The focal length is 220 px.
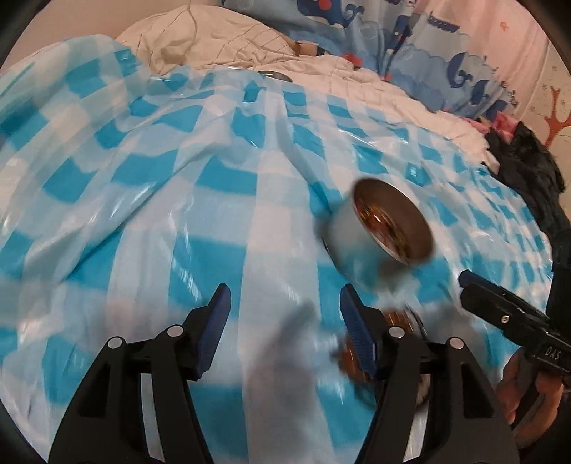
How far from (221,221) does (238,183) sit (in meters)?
0.058

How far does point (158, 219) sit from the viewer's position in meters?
0.151

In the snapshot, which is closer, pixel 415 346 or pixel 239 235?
pixel 415 346

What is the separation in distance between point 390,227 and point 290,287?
0.132 metres

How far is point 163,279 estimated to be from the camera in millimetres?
136

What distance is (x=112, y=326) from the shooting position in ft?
0.370

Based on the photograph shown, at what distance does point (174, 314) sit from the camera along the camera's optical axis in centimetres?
12.8

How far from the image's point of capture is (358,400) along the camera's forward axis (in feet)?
0.398

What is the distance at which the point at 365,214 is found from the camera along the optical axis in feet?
0.681

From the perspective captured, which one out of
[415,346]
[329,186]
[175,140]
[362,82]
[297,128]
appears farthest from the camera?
[362,82]

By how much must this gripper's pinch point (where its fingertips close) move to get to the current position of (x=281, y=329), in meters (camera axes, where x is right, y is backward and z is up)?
(-0.001, -0.014, -0.033)

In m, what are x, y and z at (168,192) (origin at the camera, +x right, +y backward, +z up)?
(-0.094, -0.161, 0.033)

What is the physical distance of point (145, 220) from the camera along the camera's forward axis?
150 mm

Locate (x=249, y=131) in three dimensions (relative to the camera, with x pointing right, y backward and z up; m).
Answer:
(-0.045, -0.262, 0.132)

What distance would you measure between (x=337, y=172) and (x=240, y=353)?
23.8cm

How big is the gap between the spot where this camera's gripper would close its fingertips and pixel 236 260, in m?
0.043

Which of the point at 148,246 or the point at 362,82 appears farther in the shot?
the point at 362,82

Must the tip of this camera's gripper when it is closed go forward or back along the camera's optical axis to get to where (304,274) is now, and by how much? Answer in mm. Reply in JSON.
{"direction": "forward", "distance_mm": 32}

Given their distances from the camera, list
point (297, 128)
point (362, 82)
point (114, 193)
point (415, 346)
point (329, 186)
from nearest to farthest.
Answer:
point (415, 346), point (114, 193), point (329, 186), point (297, 128), point (362, 82)

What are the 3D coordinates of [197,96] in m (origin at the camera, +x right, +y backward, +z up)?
(-0.140, -0.287, 0.221)

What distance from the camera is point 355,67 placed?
701mm

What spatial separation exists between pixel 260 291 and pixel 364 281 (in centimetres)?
8.7

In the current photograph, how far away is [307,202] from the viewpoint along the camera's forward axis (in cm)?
21.9

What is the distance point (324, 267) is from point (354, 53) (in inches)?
37.77

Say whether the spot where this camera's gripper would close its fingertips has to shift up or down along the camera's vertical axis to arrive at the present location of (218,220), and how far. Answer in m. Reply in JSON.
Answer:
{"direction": "up", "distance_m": 0.044}

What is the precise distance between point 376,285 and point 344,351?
62 mm
